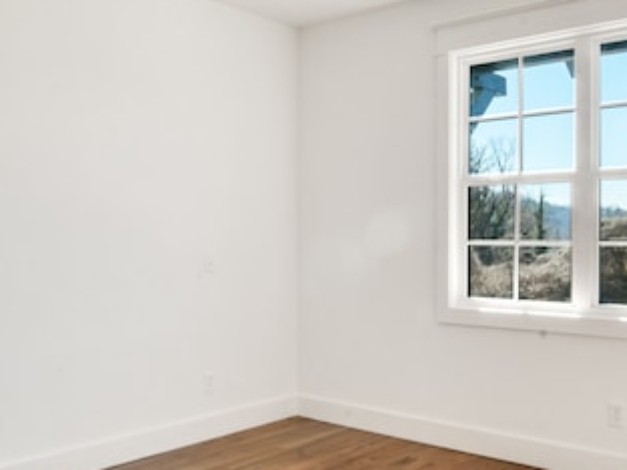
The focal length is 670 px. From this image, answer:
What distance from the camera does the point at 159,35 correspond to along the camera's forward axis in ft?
13.8

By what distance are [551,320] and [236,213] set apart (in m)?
2.19

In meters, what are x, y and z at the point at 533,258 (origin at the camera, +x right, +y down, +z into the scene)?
(1.31, 0.14, 3.89)

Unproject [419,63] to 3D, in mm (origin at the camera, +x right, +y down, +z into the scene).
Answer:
(694, -1115, 4329)

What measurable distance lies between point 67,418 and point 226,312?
1.17 metres

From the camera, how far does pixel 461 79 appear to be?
13.8ft

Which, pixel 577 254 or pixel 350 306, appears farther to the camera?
pixel 350 306

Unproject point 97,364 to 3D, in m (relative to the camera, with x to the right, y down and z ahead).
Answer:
(-1.19, 0.72, 3.92)

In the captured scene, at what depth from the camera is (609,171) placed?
11.6 ft

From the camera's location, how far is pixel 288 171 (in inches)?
197

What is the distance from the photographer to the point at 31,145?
3679 mm

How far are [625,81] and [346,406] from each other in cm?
275

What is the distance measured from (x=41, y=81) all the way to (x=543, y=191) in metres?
2.82

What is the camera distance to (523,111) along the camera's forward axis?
3953mm

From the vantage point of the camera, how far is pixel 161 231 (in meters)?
4.23

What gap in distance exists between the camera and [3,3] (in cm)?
357

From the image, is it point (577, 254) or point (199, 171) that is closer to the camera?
point (577, 254)

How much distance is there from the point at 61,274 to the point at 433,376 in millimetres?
2247

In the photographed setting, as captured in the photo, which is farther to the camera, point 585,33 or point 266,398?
point 266,398

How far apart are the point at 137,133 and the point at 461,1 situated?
2119mm

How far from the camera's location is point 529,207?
3905 mm
